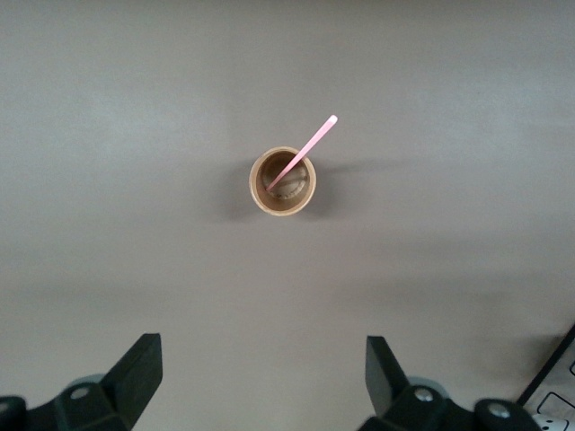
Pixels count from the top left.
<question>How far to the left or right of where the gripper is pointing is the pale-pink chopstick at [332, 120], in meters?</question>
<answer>0.055 meters to the right</answer>
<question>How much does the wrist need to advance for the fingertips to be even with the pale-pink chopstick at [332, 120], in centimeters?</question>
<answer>19.6 centimeters</answer>
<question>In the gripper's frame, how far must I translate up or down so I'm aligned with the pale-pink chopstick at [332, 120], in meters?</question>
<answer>0.133 meters up</answer>
